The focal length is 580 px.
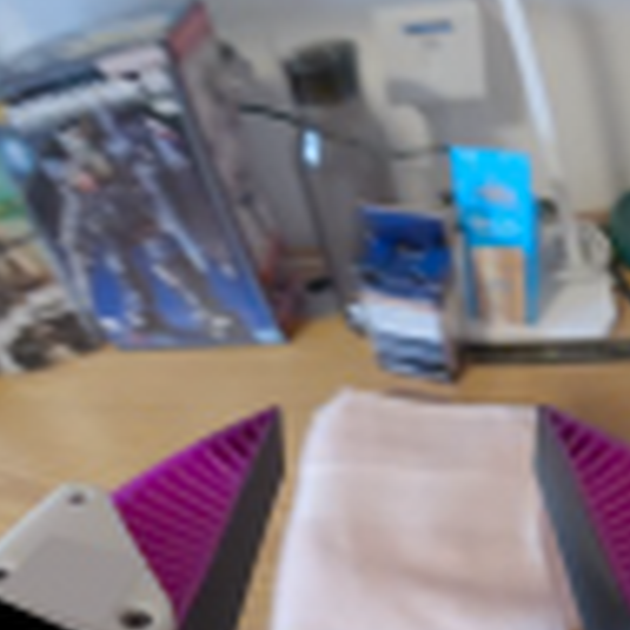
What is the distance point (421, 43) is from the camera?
0.443m

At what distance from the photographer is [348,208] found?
0.438m

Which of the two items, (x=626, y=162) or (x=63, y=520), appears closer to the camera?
(x=63, y=520)

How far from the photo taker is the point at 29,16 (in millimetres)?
512

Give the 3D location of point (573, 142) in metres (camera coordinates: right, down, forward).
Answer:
(0.265, -0.171, 0.535)

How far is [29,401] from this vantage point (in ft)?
1.886

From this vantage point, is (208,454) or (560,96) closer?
(208,454)

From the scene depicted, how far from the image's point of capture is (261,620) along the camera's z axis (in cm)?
36.4

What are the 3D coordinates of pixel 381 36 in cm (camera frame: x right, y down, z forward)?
(5.2, -23.2, 44.4)

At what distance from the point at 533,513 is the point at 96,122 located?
404 mm

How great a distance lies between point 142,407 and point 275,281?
0.178 metres

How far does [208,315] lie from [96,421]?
0.160 meters

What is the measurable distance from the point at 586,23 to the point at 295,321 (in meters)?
0.401

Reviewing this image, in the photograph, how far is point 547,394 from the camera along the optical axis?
435mm

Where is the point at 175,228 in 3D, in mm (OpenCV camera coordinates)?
(-113, -65, 454)

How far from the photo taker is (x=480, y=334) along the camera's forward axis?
47.8 cm

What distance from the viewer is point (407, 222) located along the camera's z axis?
407mm

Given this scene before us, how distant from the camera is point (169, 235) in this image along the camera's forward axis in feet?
1.512

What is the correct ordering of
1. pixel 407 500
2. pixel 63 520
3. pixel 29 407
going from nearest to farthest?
pixel 63 520 < pixel 407 500 < pixel 29 407

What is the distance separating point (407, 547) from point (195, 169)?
29.4cm

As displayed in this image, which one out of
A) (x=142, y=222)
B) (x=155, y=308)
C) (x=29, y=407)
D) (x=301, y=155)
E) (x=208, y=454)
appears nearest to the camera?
(x=208, y=454)

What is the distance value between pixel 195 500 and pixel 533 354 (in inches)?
15.90

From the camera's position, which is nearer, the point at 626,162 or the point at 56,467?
the point at 56,467
